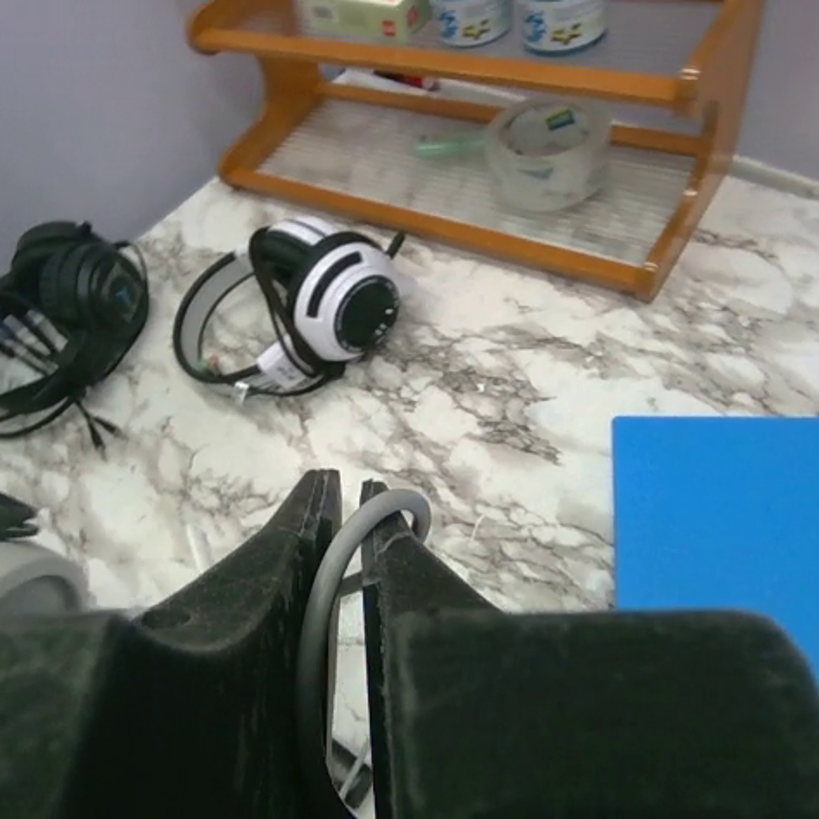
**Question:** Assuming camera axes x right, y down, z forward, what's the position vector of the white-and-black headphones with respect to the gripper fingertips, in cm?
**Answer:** (-2.7, -11.9, 36.8)

